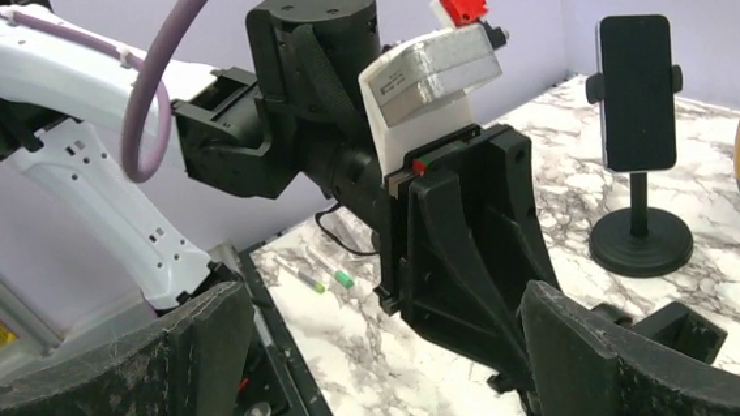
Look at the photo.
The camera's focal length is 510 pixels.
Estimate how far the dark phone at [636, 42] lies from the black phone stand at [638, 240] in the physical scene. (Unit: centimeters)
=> around 22.7 cm
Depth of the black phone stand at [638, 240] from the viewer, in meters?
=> around 0.586 m
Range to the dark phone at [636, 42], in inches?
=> around 18.5 in
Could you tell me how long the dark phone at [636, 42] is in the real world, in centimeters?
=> around 14.3 cm
